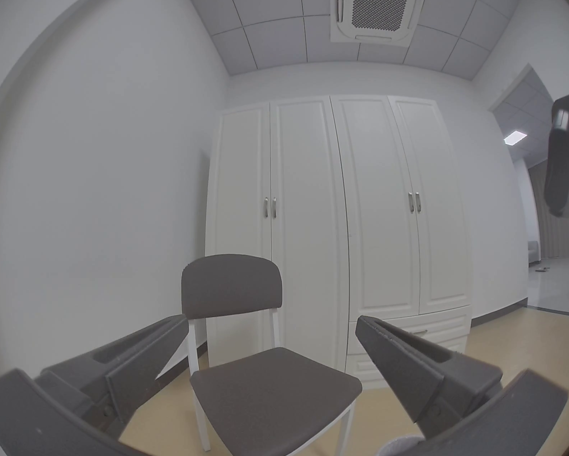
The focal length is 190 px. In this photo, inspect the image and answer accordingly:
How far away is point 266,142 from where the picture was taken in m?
1.052

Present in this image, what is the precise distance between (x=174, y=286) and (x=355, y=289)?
40.20 inches

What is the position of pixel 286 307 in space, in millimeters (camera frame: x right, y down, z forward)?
(14, 413, 923)

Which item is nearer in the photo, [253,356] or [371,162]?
[253,356]

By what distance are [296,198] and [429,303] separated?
936 mm

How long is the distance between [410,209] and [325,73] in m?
1.792

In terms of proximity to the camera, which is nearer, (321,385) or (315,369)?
(321,385)

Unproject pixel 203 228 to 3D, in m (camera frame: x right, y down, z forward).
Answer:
(-0.617, 0.006, 1.351)

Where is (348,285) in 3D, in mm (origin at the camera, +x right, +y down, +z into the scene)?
(326, 287, 903)

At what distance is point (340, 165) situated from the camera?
3.220ft

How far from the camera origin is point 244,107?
109.5 cm

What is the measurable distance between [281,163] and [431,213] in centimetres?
89.0

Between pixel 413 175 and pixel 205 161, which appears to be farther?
pixel 205 161

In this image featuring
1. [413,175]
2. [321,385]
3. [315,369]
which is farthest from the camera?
[413,175]

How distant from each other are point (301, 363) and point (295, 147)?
1.035m

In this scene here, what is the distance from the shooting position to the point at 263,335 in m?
0.913

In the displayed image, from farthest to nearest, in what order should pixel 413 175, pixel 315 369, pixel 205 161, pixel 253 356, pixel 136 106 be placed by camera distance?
pixel 205 161
pixel 413 175
pixel 136 106
pixel 253 356
pixel 315 369

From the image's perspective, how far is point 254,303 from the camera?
625mm

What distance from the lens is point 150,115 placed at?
2.587 feet

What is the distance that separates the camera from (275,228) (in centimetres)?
98.3

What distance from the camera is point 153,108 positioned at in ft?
2.618

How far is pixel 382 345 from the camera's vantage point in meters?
0.071

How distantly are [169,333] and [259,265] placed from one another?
0.617m
